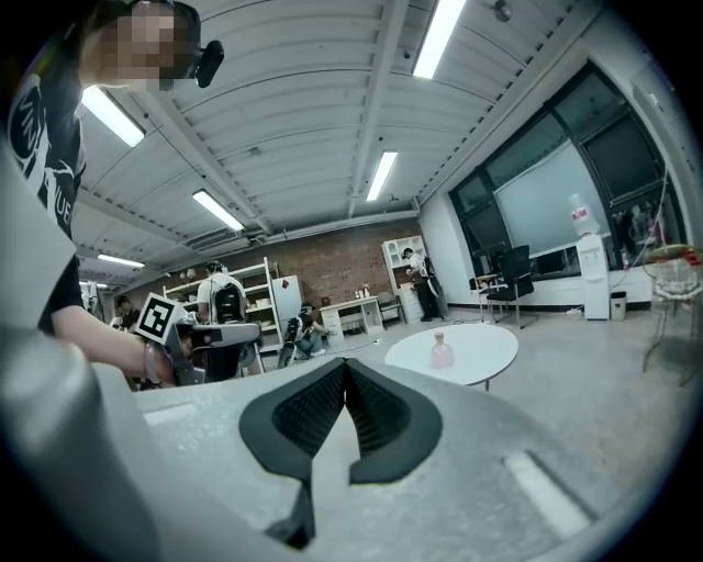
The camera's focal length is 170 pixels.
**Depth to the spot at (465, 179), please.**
103.1 inches.

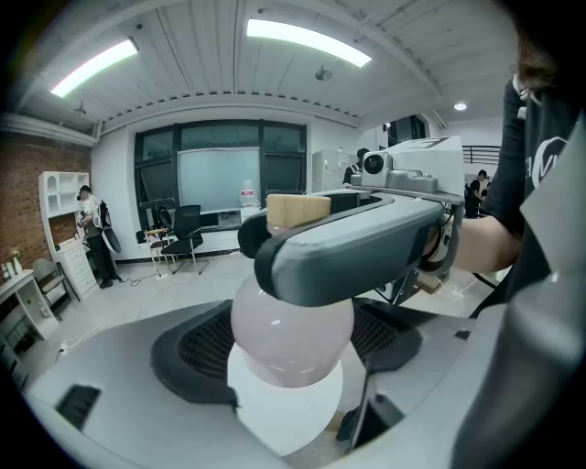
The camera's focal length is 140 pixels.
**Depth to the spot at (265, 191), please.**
103.9 inches.

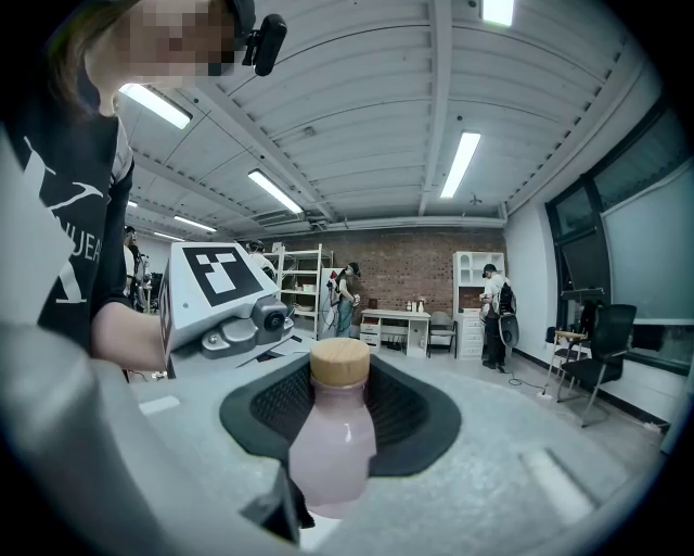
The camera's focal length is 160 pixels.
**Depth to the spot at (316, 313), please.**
117.2 inches.

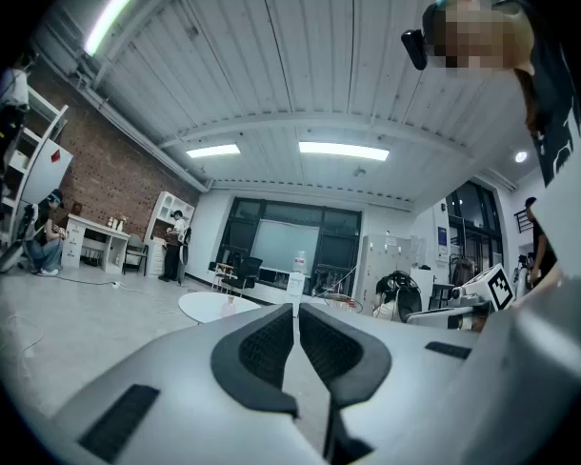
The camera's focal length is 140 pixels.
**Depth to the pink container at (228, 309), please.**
24.3 inches.

